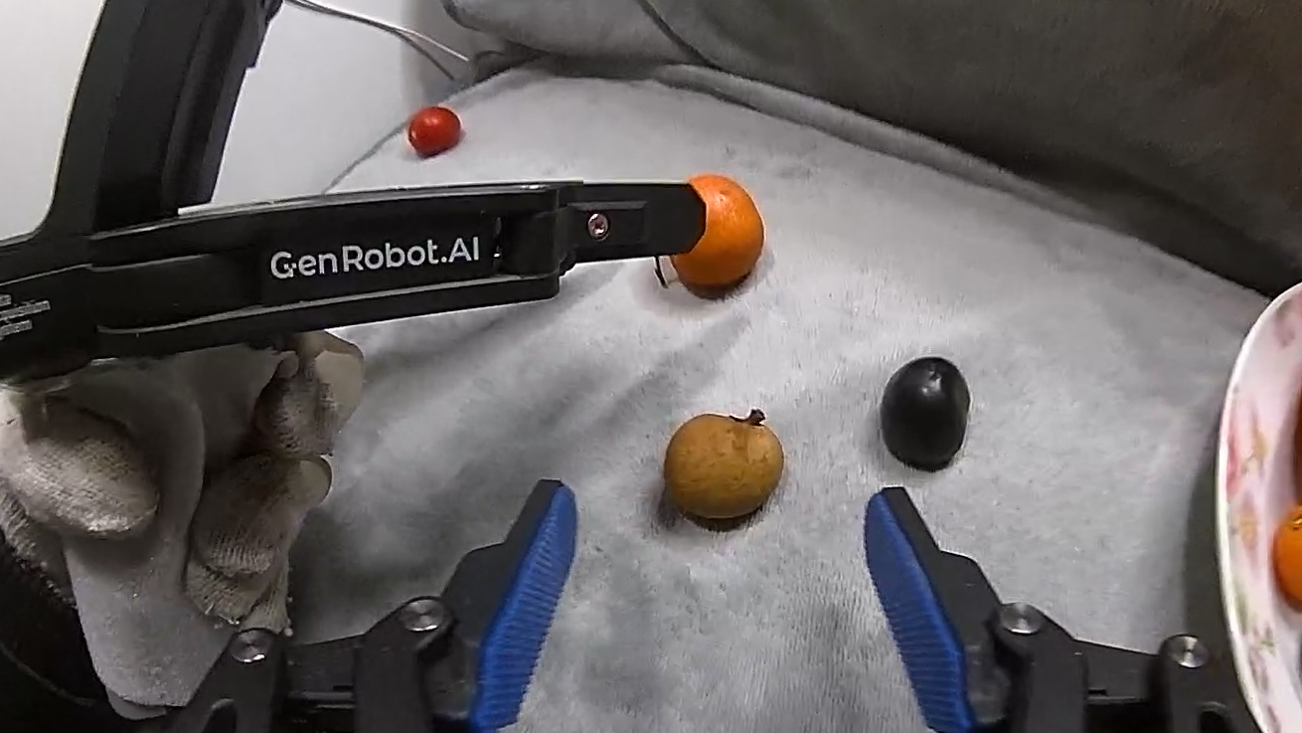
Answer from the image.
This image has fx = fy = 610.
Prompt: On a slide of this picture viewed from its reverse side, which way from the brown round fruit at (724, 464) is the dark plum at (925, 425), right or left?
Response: Left

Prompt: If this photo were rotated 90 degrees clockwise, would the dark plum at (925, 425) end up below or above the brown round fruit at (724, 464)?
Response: Below

